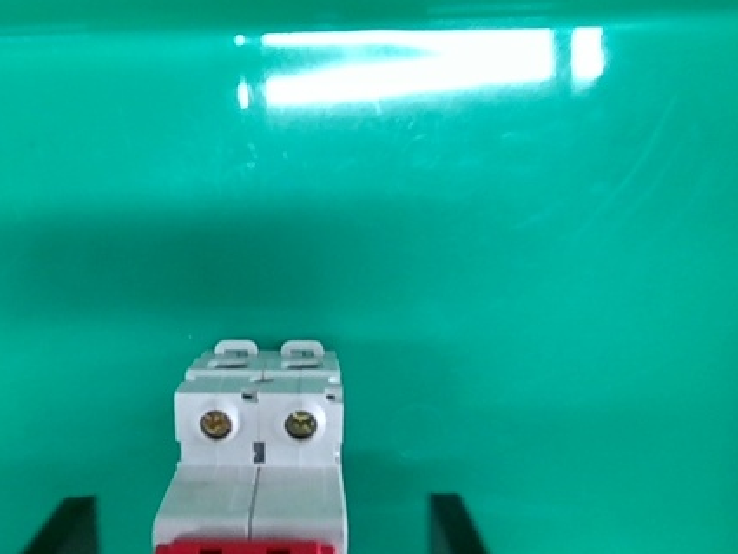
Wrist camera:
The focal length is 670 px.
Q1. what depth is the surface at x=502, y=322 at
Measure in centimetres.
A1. roughly 18.4cm

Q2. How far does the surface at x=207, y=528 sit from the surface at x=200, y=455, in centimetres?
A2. roughly 2.0cm

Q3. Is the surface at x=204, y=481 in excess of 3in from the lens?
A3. yes

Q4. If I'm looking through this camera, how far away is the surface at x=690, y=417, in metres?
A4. roughly 0.192m

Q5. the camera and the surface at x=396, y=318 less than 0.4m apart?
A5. yes

